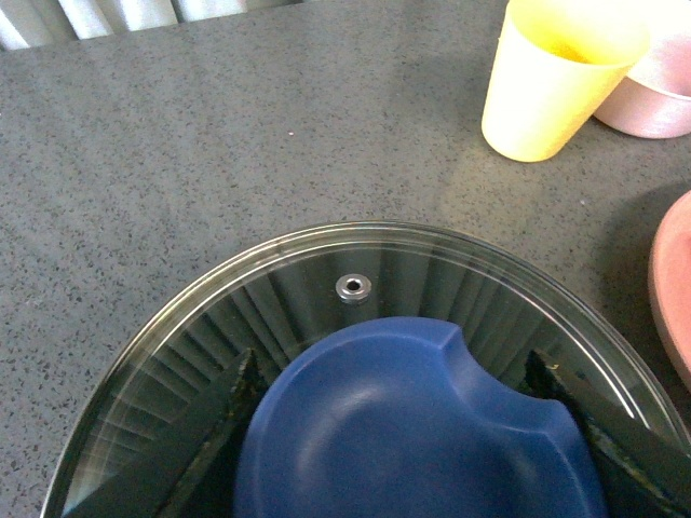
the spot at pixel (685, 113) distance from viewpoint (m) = 0.282
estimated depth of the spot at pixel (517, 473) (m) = 0.077
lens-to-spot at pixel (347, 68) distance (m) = 0.341
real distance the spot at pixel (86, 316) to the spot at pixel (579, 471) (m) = 0.236
